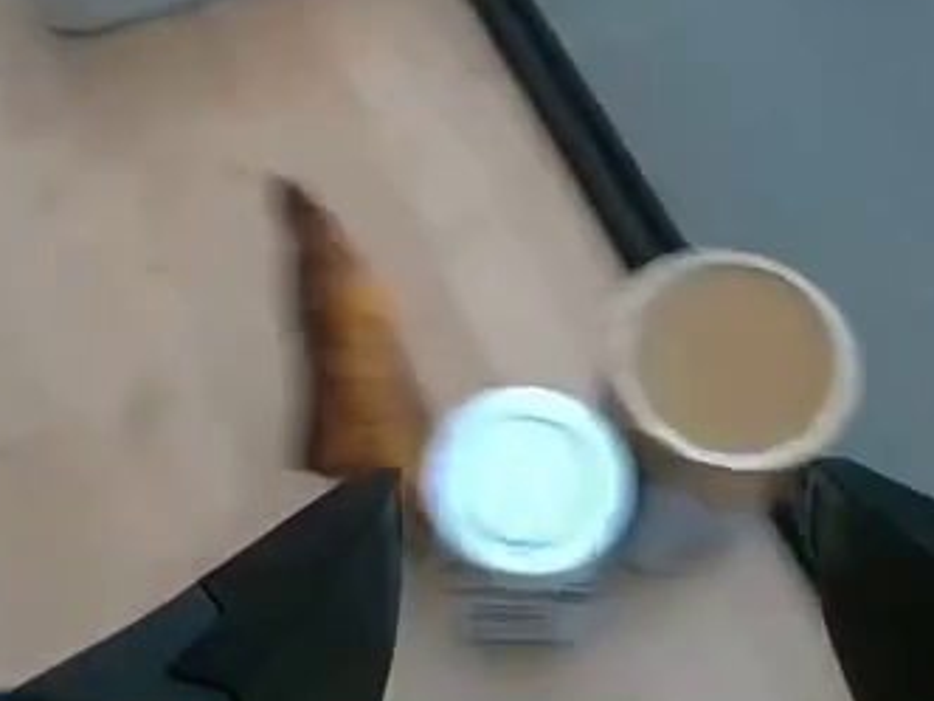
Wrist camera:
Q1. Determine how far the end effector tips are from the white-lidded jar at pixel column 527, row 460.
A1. Approximately 0.098 metres

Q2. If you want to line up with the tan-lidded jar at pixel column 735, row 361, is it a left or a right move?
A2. Right

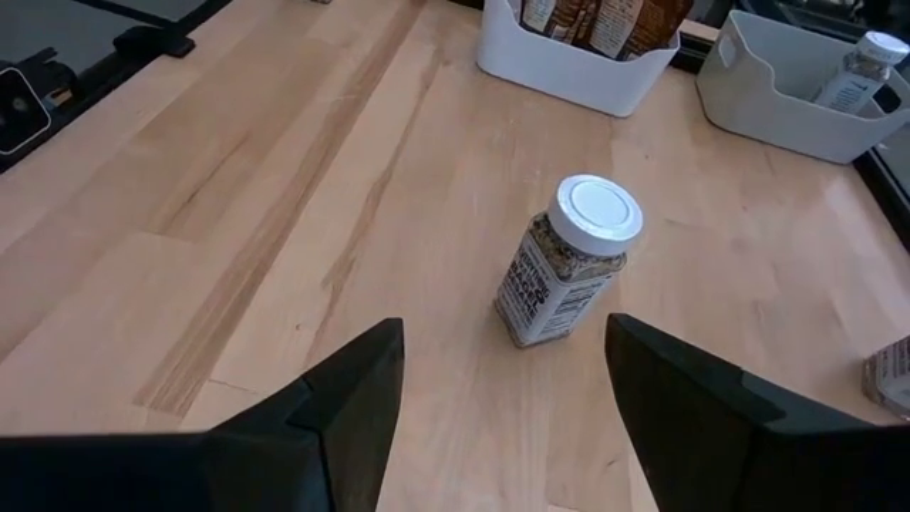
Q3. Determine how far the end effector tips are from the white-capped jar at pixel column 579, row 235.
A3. Approximately 0.120 metres

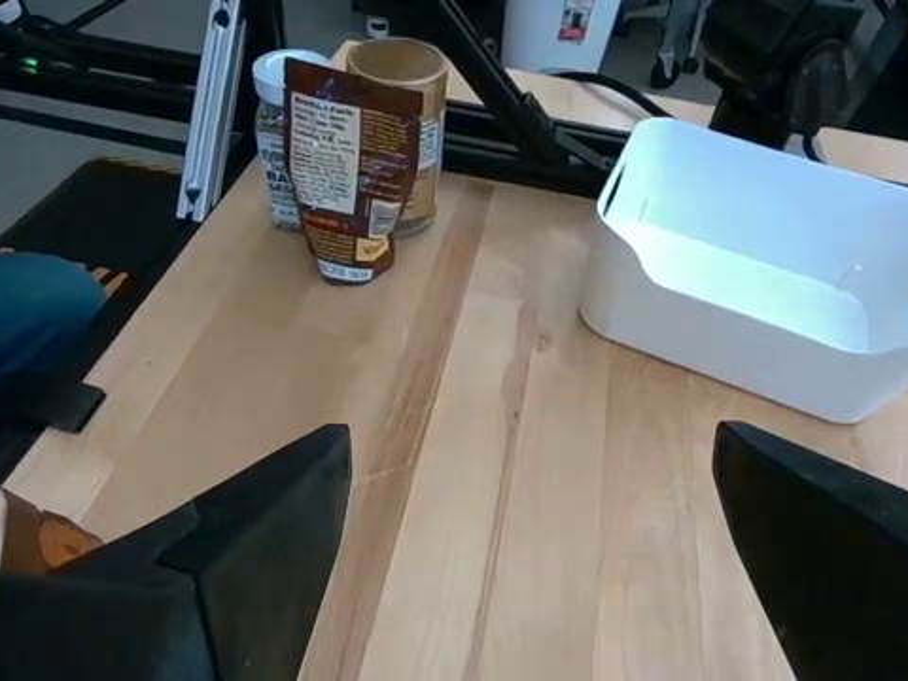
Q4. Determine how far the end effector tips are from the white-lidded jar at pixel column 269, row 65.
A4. Approximately 0.310 metres

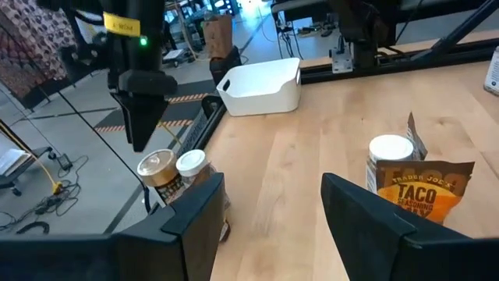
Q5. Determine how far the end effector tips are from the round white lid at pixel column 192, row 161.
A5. Approximately 0.266 metres

